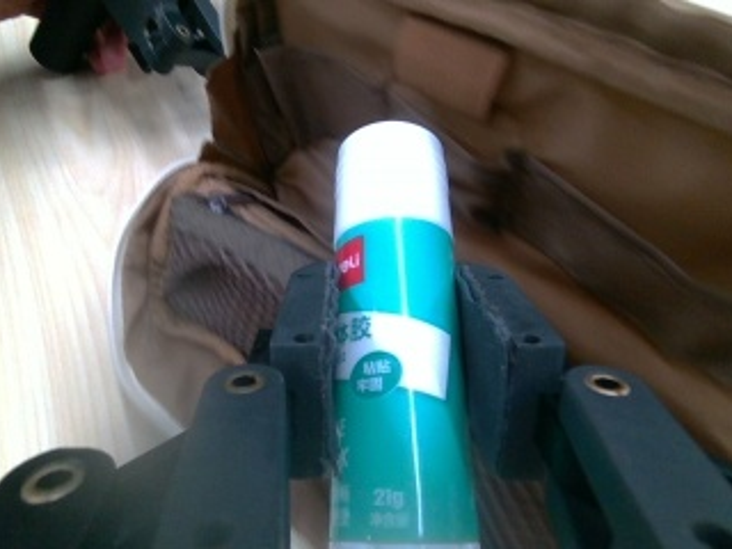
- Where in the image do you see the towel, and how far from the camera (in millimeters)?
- I can't tell, because I don't see any towel.
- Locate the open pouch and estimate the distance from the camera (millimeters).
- x=669, y=229, 118 millimeters
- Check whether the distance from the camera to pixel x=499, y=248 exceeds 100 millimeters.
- Yes
